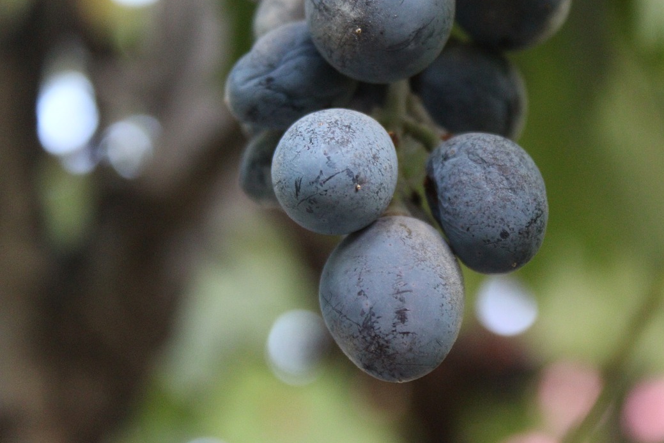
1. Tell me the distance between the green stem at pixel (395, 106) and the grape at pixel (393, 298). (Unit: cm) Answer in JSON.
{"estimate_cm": 3}
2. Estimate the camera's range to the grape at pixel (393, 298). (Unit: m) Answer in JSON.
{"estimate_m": 0.13}
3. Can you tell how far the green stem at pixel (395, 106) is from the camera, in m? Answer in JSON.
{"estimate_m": 0.15}
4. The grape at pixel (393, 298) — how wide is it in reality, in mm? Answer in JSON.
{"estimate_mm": 16}
